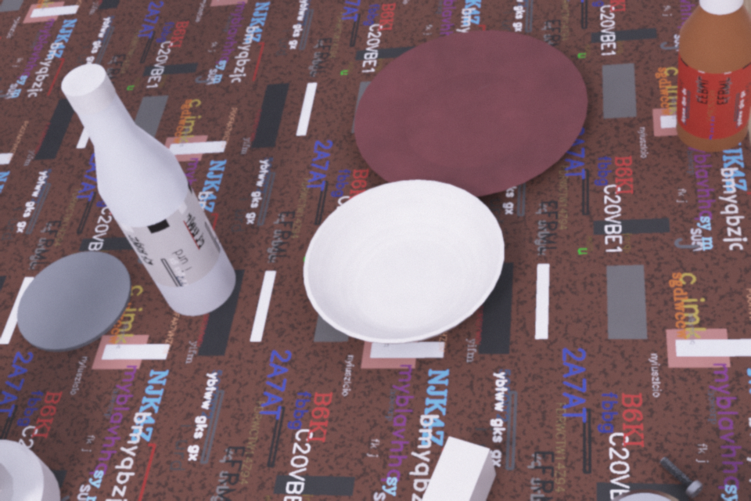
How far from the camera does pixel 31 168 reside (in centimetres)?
97.9

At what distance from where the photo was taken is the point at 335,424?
74.0cm

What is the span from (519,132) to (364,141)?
133 mm

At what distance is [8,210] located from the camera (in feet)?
3.11

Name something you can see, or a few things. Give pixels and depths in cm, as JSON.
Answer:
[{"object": "coaster", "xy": [74, 301], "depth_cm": 85.8}, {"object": "bowl", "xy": [404, 261], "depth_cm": 81.3}]

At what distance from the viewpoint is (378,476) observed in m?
0.71

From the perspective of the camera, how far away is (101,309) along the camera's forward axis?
0.85 metres

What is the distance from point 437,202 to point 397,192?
0.111ft

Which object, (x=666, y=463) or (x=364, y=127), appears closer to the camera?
(x=666, y=463)

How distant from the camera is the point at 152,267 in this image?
782mm

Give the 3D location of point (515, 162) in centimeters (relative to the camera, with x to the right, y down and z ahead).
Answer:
(11.5, -7.3, 84.6)

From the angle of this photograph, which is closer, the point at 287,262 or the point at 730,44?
the point at 730,44

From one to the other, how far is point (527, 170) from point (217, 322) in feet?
0.92

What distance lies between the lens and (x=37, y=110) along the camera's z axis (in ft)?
3.38

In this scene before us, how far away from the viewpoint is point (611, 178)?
828mm

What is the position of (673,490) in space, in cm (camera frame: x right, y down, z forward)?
(19.2, 15.4, 66.0)

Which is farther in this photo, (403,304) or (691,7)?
(691,7)
